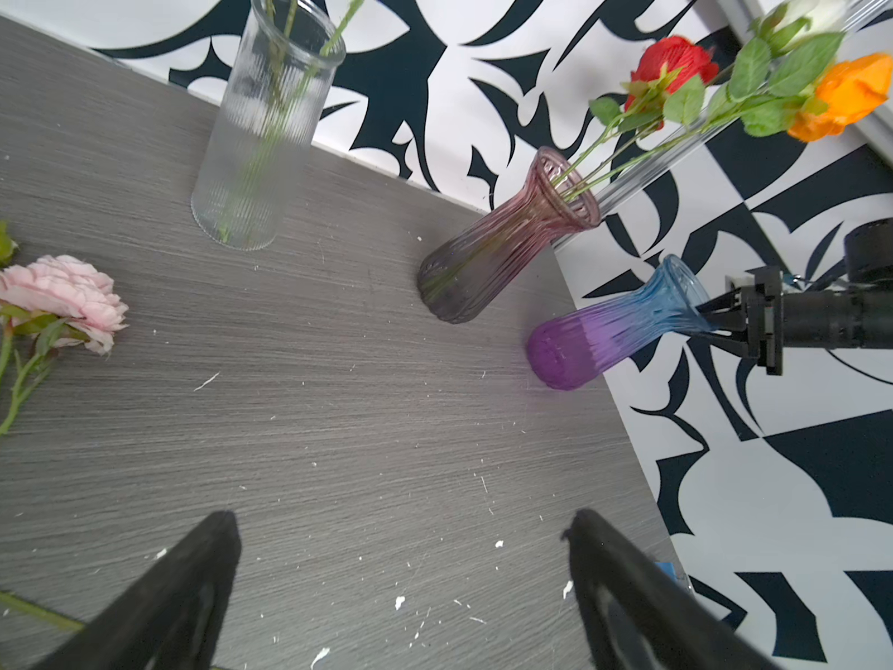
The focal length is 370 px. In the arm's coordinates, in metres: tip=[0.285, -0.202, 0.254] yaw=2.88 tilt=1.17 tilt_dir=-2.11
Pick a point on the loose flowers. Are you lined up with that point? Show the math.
Loose flowers: at (57, 296)
Where the gripper would land if it went straight down: (204, 583)
Gap right in the image ≈ -0.135 m
Gap up in the image ≈ 0.136 m
Image right, in the arm's axes = (cos(yaw), sin(yaw)) = (cos(2.88), sin(2.88)) = (-0.966, 0.259)
Image up, in the arm's axes = (-sin(yaw), cos(yaw)) = (-0.259, -0.966)
Move = gap right · image right + gap up · image up = -0.135 · (-0.966, 0.259) + 0.136 · (-0.259, -0.966) = (0.095, -0.166) m
Target = tip + move = (0.285, -0.202) + (0.095, -0.166) = (0.380, -0.368) m
Length of the move = √(0.095² + (-0.166)²) = 0.191 m
Lined up (within 0.02 m)? 0.191 ≥ 0.02, so no
